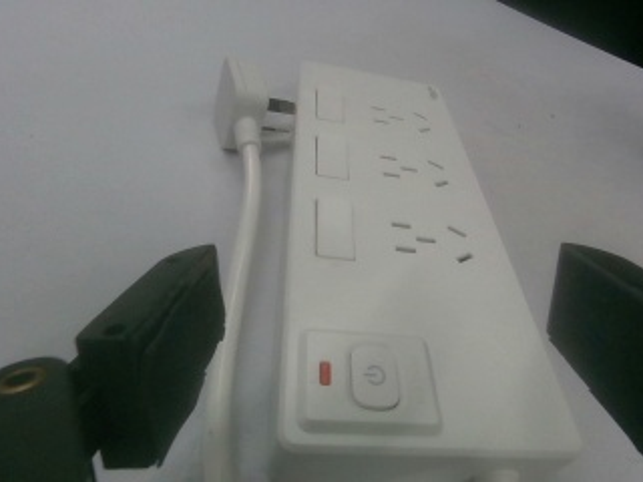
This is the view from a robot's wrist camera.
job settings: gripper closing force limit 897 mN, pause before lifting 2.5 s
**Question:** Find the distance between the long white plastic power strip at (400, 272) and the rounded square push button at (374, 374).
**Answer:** It's about 0.042 m.

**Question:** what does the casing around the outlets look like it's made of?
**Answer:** it looks like it's made of smooth white plastic.

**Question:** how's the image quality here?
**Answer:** a bit soft and grainy, with dim lighting

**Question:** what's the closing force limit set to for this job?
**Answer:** the closing force limit is set to 897 mN.

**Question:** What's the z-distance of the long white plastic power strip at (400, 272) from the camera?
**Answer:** Roughly 0.150 m.

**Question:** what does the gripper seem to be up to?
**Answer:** it seems to be reaching toward a power strip, maybe to grab it or press its switch.

